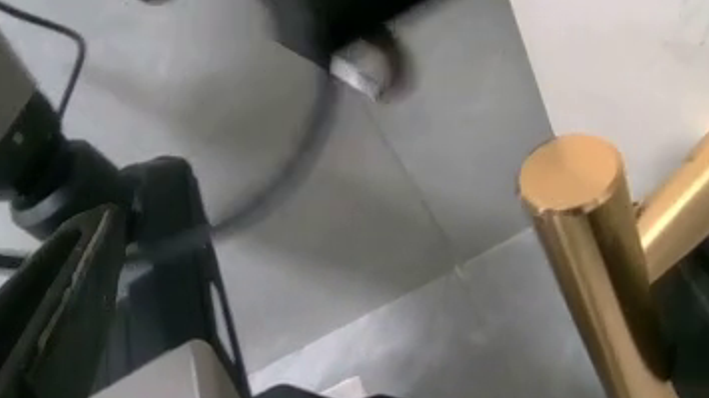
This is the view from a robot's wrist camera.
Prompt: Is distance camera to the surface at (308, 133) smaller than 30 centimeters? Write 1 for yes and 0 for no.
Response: 0

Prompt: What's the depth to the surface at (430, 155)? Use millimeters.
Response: 842 millimeters.

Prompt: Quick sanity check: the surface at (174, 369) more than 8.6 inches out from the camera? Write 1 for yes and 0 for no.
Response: 1

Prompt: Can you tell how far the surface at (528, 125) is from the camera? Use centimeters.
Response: 83.7 centimeters.

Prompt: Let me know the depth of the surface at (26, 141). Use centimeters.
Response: 44.4 centimeters.

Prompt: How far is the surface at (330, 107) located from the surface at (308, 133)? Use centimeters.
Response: 4.2 centimeters.

